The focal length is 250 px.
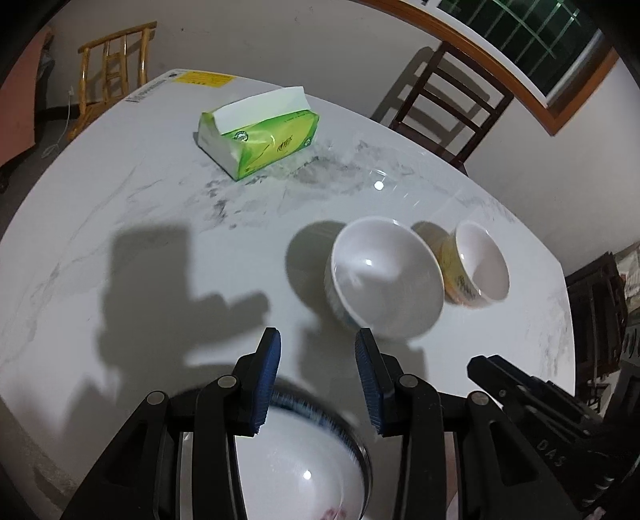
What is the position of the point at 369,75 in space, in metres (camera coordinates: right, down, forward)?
(0.201, -0.777, 0.730)

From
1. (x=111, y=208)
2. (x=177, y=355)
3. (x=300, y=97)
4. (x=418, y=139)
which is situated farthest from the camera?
(x=418, y=139)

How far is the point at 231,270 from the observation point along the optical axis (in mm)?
225

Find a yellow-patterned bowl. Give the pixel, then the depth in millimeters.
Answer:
(475, 263), 312 millimeters

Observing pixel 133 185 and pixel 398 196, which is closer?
pixel 133 185

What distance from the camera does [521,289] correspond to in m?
0.371

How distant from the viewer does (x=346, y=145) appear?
362 mm

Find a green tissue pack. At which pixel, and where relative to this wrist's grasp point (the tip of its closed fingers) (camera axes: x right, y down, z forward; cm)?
(259, 136), offset (-6.6, -18.6, 10.9)

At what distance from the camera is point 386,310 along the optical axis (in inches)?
10.10

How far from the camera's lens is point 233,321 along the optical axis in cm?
20.7

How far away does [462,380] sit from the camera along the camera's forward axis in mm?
249

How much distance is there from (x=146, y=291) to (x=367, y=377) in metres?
0.209

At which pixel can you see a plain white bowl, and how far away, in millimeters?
(383, 281), 264 millimeters

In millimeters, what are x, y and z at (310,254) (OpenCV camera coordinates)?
(-9, -19, 258)

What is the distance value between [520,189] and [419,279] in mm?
1296

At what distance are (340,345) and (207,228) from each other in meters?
0.179

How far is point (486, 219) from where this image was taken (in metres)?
0.418

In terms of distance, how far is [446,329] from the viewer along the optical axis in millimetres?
272

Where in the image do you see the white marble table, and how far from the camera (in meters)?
(140, 224), 0.213 meters

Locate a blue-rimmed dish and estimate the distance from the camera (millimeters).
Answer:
(303, 459), 163 millimeters

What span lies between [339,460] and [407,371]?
120 mm

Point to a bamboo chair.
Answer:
(111, 68)

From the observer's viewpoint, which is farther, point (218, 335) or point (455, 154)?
point (455, 154)
